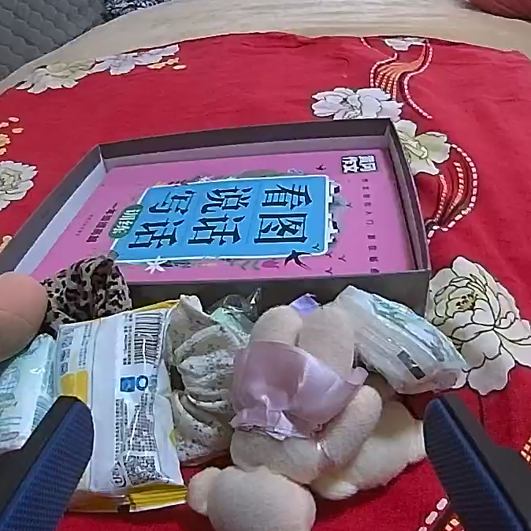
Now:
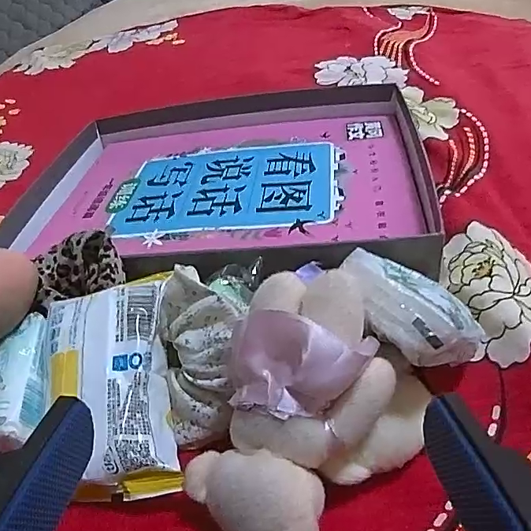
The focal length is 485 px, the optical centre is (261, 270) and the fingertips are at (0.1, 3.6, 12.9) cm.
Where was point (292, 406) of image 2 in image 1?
[288, 428]
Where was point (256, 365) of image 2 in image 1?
[256, 391]
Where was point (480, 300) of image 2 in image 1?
[463, 332]
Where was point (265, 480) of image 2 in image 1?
[263, 495]
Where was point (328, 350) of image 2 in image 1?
[321, 380]
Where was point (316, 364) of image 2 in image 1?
[310, 392]
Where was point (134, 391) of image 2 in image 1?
[140, 411]
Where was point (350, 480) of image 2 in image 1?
[339, 496]
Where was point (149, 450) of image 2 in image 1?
[154, 465]
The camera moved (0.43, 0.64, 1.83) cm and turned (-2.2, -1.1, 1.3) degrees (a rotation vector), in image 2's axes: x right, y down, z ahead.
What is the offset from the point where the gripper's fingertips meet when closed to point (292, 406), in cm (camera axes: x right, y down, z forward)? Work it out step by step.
Same point in image 1: (288, 428)
Lens distortion: small
With the camera's turn undone = (288, 428) rotated by (2.2, 1.1, -1.3) degrees = (300, 407)
Disparity in x = 300 − 292 = 8 px, too small to triangulate
Depth ≈ 16.4 cm
Right of the camera = (x − centre x) × depth ÷ focal length = (292 − 261) × 16.4 ÷ 485 = 1.0 cm
Down from the camera = (y − centre y) × depth ÷ focal length = (406 − 270) × 16.4 ÷ 485 = 4.6 cm
Offset = (right, down, depth) − fingertips = (1.0, 4.6, 16.4) − (0.1, 3.6, 12.9) = (0.9, 1.0, 3.5) cm
Between the fingers? no
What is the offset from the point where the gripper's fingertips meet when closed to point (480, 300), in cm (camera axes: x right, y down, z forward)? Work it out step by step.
Same point in image 1: (463, 332)
Lens distortion: too large to triangulate
Depth ≈ 23.0 cm
Right of the camera ≈ 11.2 cm
Down from the camera ≈ 1.5 cm
Offset = (right, down, depth) − fingertips = (11.2, 1.5, 23.0) − (0.1, 3.6, 12.9) = (11.1, -2.1, 10.1) cm
Between the fingers? no
